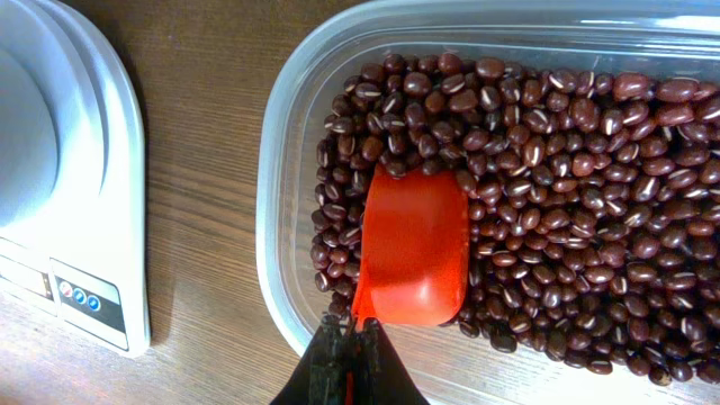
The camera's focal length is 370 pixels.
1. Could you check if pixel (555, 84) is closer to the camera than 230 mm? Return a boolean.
true
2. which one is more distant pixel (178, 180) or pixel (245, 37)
pixel (178, 180)
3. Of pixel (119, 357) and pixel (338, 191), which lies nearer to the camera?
pixel (338, 191)
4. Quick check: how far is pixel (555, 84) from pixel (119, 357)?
around 334 mm
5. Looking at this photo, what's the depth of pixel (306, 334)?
around 119 mm
